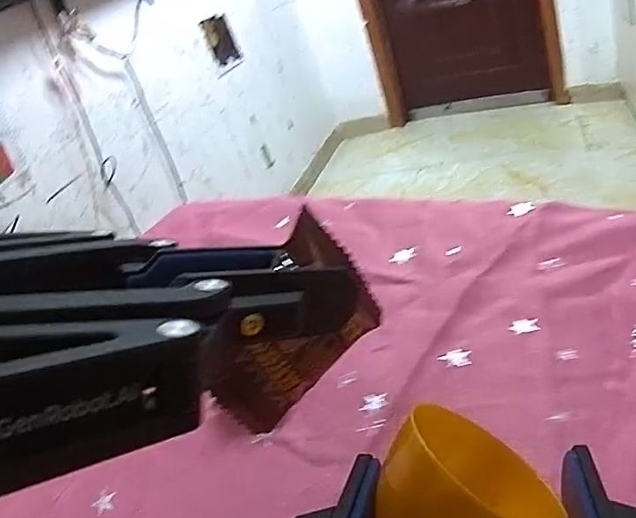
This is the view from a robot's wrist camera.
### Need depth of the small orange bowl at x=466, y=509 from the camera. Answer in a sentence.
It's 0.09 m away.

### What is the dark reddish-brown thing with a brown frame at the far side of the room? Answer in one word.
Door

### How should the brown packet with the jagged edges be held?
Grip it gently but securely so that it doesn't slip and whatever is inside isn't crushed.

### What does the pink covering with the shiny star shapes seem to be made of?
It seems to be made of fabric.

